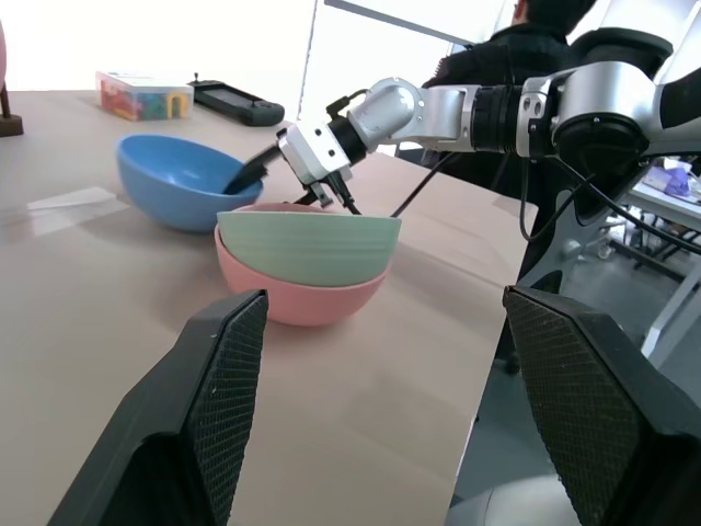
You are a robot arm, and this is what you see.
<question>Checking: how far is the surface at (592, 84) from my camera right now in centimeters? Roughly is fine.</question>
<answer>It's about 32 cm away.</answer>
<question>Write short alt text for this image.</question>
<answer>A robot arm works above bowls on a table, viewed from a gripper's camera.</answer>
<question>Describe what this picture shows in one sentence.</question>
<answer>A robot arm reaches over colourful bowls on a table, seen from between the black jaws of another gripper, with a person in dark clothes in the background.</answer>
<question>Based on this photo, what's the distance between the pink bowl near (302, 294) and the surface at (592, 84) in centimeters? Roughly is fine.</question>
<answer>27 cm</answer>
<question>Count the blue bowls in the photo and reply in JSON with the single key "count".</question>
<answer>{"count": 1}</answer>
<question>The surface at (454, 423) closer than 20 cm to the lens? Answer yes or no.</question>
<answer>No.</answer>
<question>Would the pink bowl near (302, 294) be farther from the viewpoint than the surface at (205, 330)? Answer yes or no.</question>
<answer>Yes.</answer>
